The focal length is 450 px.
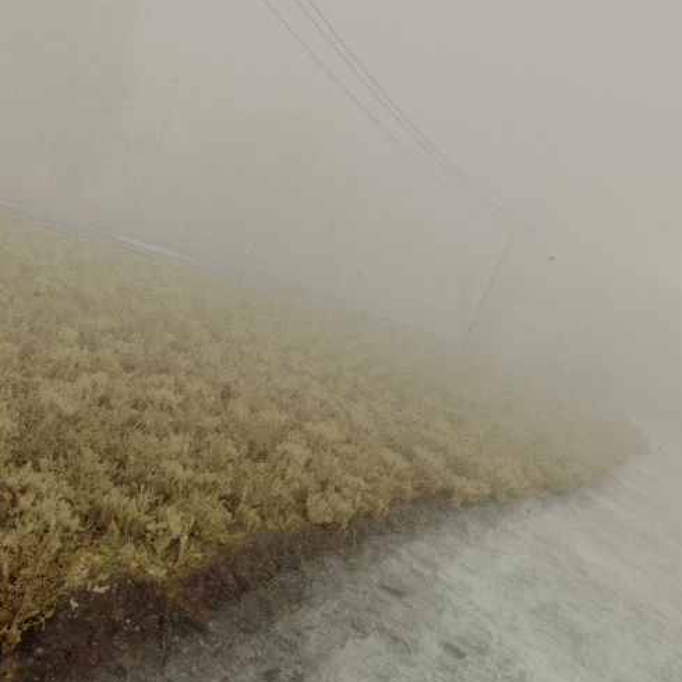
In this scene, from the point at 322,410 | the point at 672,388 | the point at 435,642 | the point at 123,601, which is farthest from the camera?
the point at 672,388

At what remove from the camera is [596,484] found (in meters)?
16.3

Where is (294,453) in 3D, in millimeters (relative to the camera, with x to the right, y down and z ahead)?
(-813, 1872, 7606)

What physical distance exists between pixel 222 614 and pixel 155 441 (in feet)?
7.07

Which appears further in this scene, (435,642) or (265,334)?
(265,334)

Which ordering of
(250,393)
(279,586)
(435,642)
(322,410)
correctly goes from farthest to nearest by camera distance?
(322,410) → (250,393) → (435,642) → (279,586)

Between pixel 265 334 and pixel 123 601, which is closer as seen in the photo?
pixel 123 601

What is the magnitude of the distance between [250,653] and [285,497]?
238cm

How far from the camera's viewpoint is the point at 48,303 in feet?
31.1

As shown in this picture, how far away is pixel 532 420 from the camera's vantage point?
19895 millimetres

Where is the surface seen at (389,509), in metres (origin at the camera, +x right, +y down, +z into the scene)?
(0.81, 2.96, 8.27)

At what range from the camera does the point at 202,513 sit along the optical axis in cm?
550

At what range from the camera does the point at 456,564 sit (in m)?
7.74

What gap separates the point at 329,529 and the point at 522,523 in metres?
5.56

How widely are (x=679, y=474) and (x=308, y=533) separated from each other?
90.3 feet

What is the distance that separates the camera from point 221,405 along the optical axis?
917cm

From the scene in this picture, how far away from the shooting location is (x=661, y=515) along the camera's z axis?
54.1ft

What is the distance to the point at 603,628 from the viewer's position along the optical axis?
26.6ft

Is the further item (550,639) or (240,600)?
(550,639)

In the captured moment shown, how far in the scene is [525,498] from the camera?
1196 centimetres

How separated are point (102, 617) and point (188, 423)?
3.57 metres
